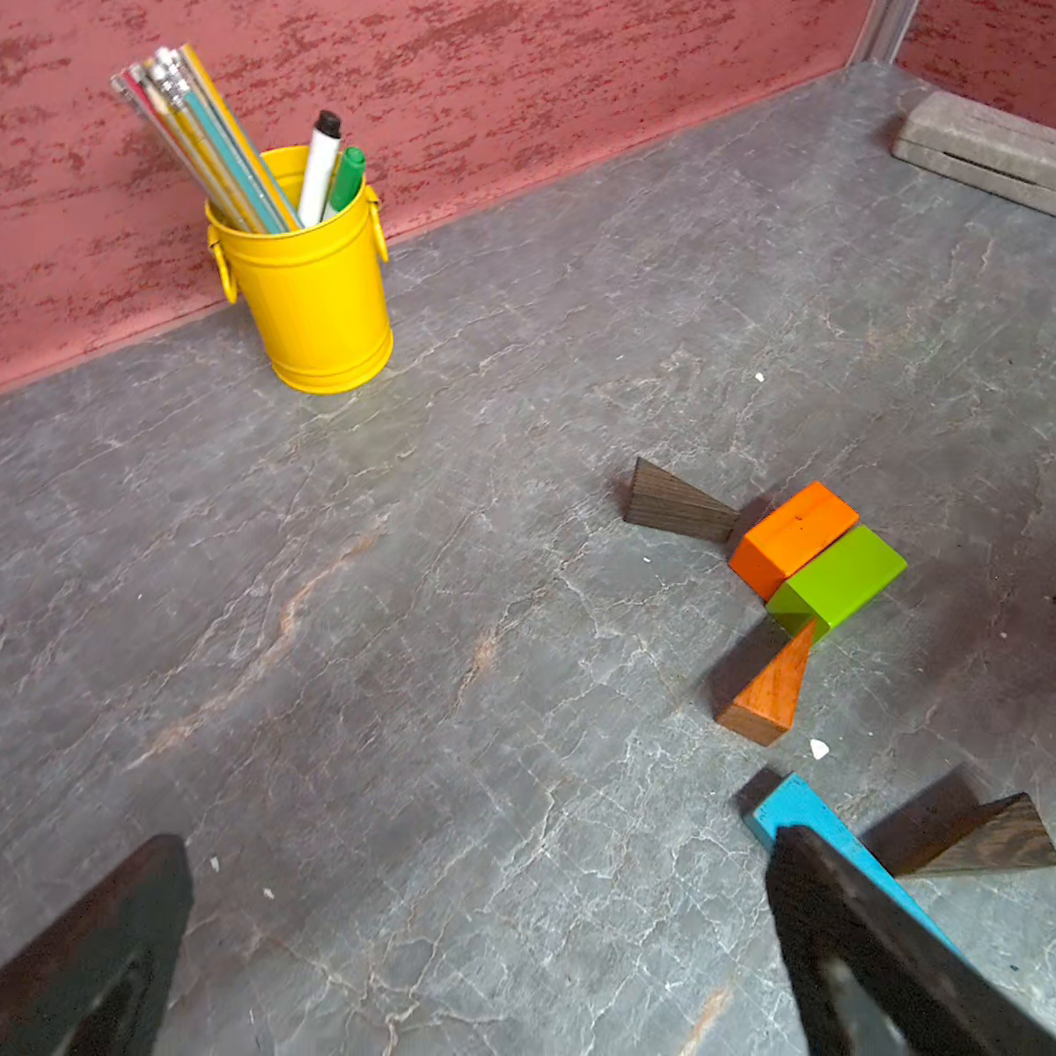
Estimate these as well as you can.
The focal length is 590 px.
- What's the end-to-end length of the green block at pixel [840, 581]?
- about 6.8 cm
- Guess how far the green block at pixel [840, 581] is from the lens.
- about 30.3 cm
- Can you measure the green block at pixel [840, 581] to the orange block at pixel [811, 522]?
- about 3.4 cm
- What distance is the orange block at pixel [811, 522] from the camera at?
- about 32.2 cm
